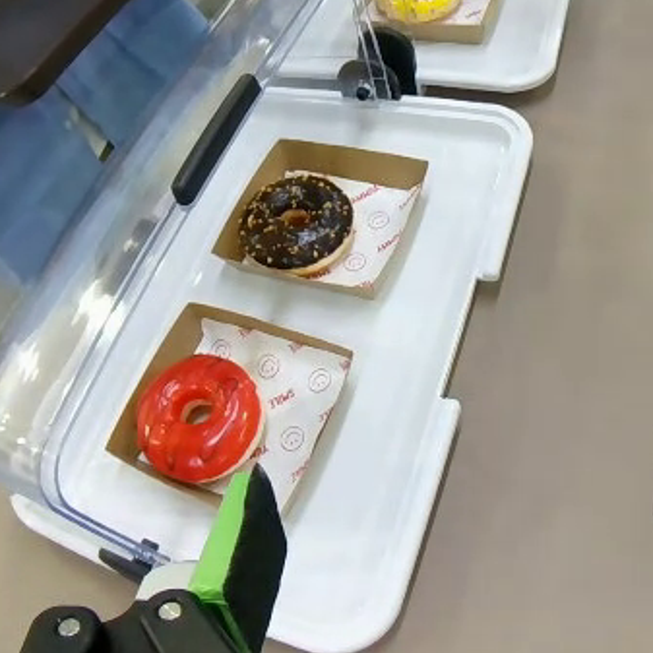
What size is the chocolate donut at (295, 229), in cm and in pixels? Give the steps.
Real size ≈ 9.1 cm
Edges: (245, 209), (351, 236)
Size in pixels = √((351 − 245)² + (236 − 209)²) = 109 px
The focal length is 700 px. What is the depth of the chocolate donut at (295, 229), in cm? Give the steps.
Distance = focal length × real size / size in pixels = 700 × 9.1 / 109 = 58.4 cm
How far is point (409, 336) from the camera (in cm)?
50.3
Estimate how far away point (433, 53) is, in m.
0.688
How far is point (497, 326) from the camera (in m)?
0.508
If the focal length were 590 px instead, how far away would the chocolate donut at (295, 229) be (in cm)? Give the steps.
Distance = focal length × real size / size in pixels = 590 × 9.1 / 109 = 49.3 cm
